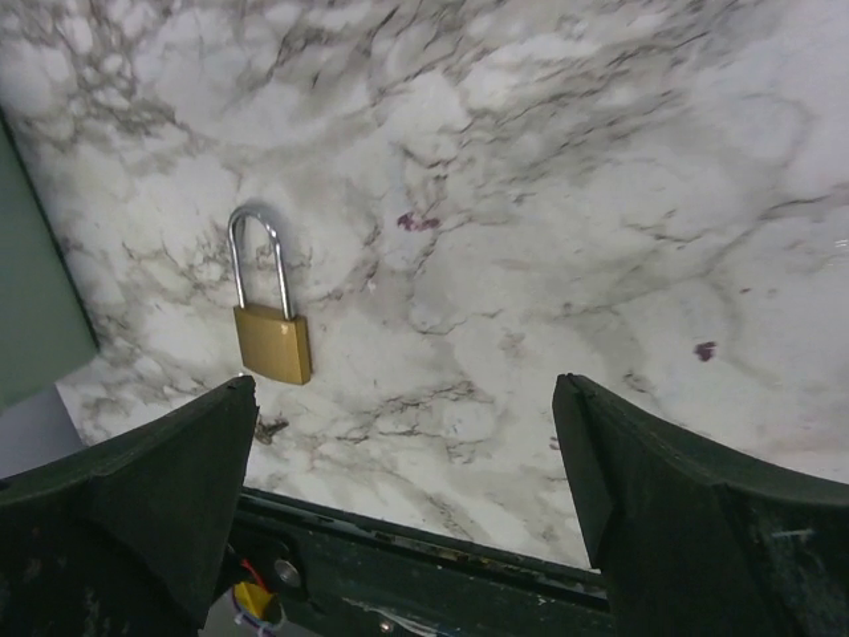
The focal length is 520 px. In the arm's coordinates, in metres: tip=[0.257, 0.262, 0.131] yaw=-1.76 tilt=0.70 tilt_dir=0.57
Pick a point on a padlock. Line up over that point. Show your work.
Padlock: at (275, 345)
Where the gripper would land: (545, 280)
Gap right in the image ≈ -0.171 m
Gap up in the image ≈ -0.064 m
Image right, in the arm's axes = (cos(yaw), sin(yaw)) = (cos(-1.76), sin(-1.76)) = (-0.188, -0.982)
Image up, in the arm's axes = (-sin(yaw), cos(yaw)) = (0.982, -0.188)
Move = gap right * image right + gap up * image up = -0.171 * (-0.188, -0.982) + (-0.064) * (0.982, -0.188) = (-0.031, 0.180) m
Goal = tip + move = (0.257, 0.262) + (-0.031, 0.180) = (0.226, 0.442) m
Distance to move = sqrt((-0.031)^2 + 0.180^2) = 0.183 m
Lined up already (within 0.02 m)? 0.183 >= 0.02, so no
